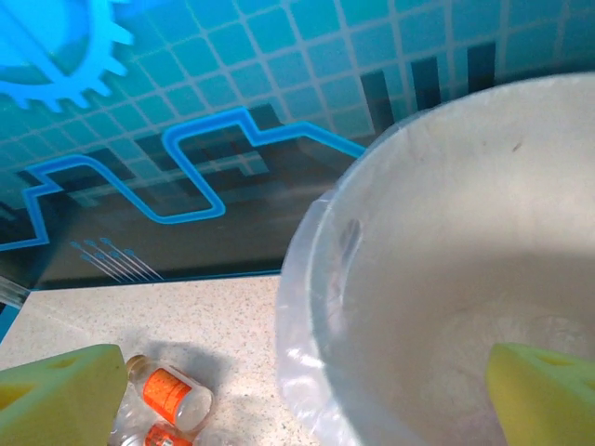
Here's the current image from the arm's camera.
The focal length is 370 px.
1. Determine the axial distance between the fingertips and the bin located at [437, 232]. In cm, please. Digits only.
20.3
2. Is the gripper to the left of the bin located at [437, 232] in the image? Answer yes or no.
yes
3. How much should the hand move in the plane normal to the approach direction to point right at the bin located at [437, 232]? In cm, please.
11.4 to the right, 6.7 down
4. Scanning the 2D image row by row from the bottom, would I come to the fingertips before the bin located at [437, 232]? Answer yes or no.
yes
